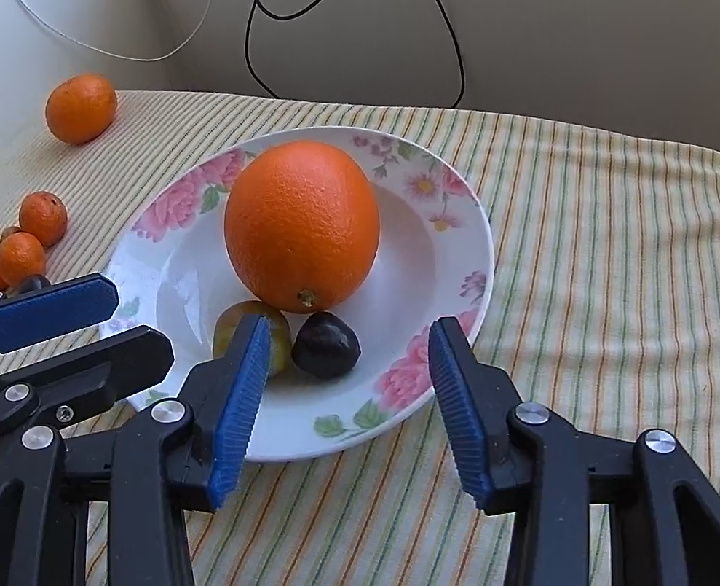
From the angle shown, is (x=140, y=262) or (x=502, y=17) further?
(x=502, y=17)

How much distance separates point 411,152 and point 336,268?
87 millimetres

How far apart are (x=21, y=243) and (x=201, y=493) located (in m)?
0.249

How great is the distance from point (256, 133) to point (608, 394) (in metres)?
0.268

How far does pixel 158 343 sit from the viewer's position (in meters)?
0.118

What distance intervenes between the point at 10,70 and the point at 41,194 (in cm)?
25.7

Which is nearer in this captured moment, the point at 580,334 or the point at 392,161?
the point at 580,334

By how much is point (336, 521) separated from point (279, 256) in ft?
0.323

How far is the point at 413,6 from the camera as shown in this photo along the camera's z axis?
38.6cm

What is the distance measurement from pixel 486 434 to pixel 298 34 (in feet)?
1.668

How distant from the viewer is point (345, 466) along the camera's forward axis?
0.159 meters

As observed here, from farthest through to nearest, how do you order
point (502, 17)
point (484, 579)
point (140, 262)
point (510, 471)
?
point (502, 17)
point (140, 262)
point (484, 579)
point (510, 471)

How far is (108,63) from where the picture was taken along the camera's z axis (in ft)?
1.498

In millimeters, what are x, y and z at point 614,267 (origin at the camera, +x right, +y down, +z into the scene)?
(122, -8, 191)

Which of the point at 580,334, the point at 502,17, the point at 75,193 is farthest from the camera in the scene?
the point at 502,17

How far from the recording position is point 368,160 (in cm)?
22.3

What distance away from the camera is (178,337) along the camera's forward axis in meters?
0.187

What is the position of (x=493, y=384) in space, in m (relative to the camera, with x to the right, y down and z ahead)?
(0.027, 0.020, 0.089)

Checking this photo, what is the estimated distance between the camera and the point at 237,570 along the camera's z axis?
13.7 centimetres

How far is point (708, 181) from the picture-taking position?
0.202m

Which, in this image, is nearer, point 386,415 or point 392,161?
point 386,415

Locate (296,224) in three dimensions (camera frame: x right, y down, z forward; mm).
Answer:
(-22, -24, 154)

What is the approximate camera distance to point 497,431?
0.249 ft
